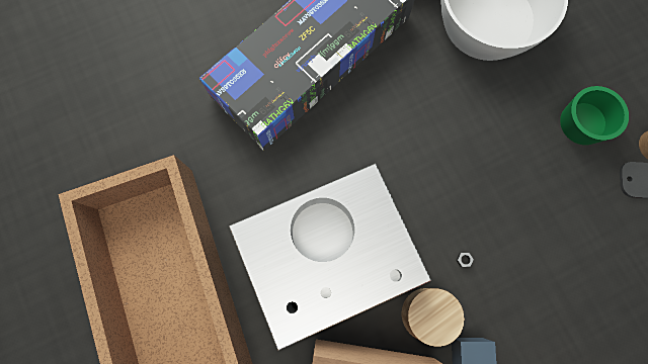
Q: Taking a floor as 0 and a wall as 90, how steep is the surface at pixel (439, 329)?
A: Approximately 0°
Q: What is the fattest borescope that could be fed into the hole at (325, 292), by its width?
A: Approximately 7 mm
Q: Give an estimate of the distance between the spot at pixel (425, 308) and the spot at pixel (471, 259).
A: Approximately 54 mm
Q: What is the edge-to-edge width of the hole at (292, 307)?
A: Approximately 7 mm
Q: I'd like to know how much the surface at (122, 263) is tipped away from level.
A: Approximately 0°
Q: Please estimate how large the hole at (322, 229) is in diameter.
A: Approximately 40 mm
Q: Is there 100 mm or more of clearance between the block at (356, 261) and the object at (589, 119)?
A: Yes
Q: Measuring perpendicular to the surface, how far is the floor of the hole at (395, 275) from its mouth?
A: Approximately 7 mm
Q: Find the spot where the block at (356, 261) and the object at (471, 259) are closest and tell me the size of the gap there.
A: Approximately 33 mm
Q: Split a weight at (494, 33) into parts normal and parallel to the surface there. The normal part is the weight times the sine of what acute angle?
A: Approximately 90°
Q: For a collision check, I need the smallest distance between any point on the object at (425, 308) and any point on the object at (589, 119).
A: Approximately 150 mm
